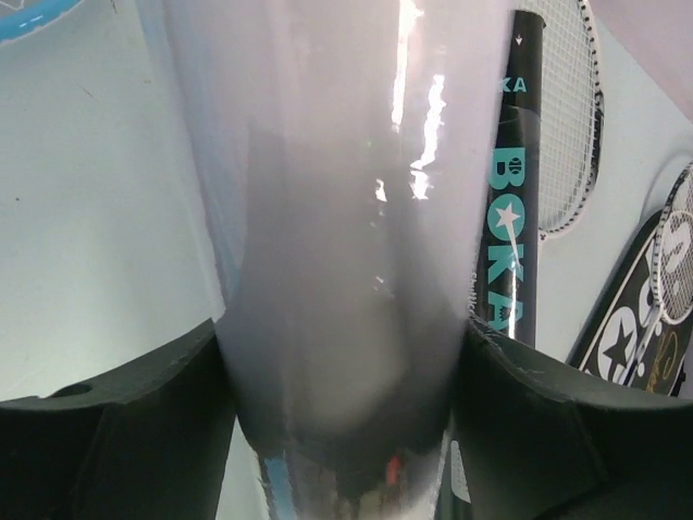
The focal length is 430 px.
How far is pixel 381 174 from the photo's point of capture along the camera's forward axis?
3.06 inches

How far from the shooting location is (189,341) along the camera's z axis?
0.352 ft

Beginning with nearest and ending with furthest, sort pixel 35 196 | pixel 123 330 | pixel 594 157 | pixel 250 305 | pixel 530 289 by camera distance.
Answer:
1. pixel 250 305
2. pixel 35 196
3. pixel 123 330
4. pixel 530 289
5. pixel 594 157

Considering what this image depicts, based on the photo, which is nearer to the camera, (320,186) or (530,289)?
(320,186)

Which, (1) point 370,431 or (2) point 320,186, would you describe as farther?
(1) point 370,431

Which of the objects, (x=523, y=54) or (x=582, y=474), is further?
(x=523, y=54)

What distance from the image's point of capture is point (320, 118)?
2.82 inches

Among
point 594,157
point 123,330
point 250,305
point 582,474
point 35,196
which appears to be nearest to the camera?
point 582,474

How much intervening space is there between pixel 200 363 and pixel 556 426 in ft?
0.251

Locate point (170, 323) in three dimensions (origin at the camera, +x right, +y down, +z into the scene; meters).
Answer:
(-0.088, 0.032, 0.212)

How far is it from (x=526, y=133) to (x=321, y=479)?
22.4 cm

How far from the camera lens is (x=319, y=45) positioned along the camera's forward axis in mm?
68

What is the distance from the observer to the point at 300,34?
0.219ft

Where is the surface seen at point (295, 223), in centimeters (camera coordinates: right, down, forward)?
(-0.9, -0.7, 7.8)

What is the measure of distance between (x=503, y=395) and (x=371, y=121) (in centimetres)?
6.2

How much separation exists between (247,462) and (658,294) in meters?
0.537

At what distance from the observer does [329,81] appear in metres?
0.070

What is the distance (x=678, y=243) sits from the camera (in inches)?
21.78

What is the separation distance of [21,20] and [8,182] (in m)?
0.064

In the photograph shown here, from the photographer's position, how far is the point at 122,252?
0.648 ft

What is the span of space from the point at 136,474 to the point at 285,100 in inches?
2.66

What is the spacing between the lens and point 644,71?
49.4 cm

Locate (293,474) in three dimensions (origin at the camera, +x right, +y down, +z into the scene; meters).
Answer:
(-0.014, 0.058, 0.114)
